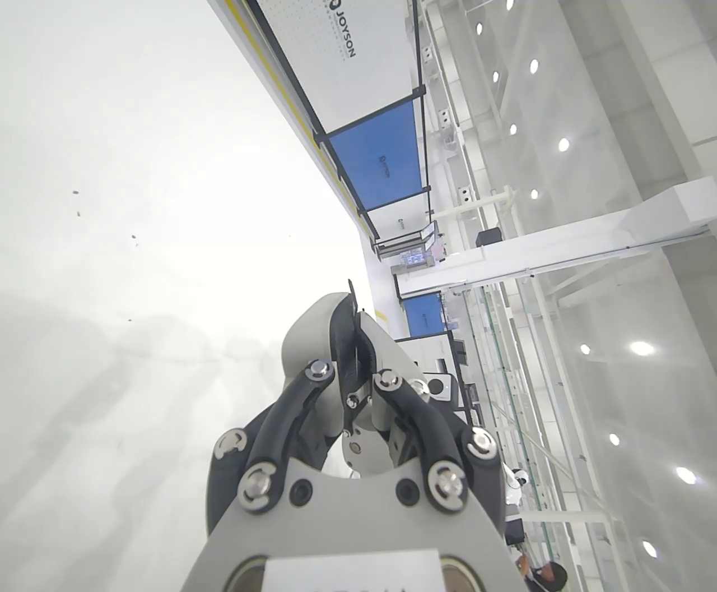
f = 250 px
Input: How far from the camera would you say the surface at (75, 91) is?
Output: 0.4 feet
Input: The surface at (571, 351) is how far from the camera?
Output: 12.5 feet
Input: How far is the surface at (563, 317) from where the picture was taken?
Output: 12.8 feet
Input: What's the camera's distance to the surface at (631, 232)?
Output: 9.2 feet
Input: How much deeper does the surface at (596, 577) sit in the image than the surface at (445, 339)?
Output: 8.2 feet
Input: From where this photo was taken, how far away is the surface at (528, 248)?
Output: 10.2 feet
